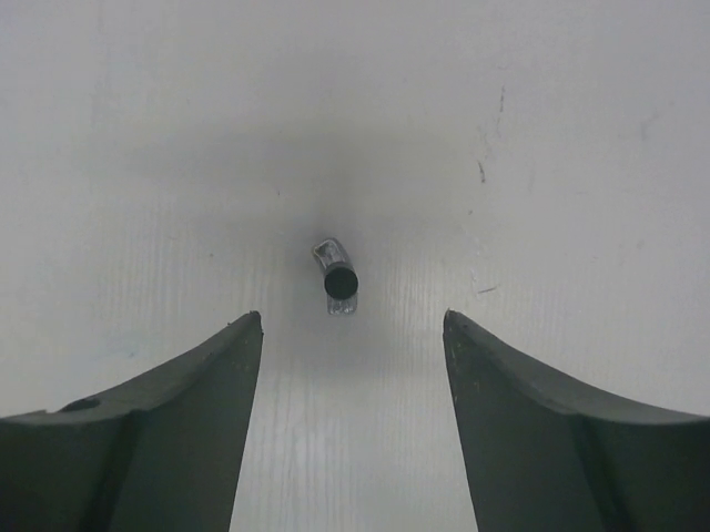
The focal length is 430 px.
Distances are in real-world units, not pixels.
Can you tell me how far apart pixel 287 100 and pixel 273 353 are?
14.3cm

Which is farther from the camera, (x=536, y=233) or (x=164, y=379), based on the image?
(x=536, y=233)

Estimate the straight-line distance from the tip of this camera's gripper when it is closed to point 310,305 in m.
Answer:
0.101

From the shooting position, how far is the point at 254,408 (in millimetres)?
248

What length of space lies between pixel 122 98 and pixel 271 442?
8.32 inches

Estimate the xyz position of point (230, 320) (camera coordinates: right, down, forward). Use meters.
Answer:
(-0.072, 0.028, 0.245)

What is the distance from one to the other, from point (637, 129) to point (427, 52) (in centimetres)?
13.2

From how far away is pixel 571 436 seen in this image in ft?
0.201

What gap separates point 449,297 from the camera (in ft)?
0.826

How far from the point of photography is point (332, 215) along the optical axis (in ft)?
0.807

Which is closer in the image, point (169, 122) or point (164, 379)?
point (164, 379)

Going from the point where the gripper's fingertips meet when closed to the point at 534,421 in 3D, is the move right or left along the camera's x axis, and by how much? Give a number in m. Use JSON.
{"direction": "right", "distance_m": 0.032}

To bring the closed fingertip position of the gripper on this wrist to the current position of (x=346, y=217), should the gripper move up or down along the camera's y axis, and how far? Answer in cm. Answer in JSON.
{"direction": "up", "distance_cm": 4.8}

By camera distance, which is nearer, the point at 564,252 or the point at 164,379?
the point at 164,379

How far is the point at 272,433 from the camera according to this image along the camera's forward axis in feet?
0.818

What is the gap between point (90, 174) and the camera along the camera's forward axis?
0.781 feet

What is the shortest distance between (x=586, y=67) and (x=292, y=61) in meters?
0.170

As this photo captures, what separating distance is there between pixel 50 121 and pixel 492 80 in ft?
0.814

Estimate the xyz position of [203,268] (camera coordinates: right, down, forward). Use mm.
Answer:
(-86, -2, 243)

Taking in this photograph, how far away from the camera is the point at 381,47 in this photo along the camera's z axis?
24.3 centimetres

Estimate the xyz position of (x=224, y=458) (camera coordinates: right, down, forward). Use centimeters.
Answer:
(-3.3, 4.6, 10.7)

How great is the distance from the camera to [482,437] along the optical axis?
0.104 metres

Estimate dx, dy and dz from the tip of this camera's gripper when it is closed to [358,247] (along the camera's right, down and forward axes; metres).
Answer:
(0.003, -0.031, 0.098)

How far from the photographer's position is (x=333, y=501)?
0.829 feet

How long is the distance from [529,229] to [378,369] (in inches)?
4.73
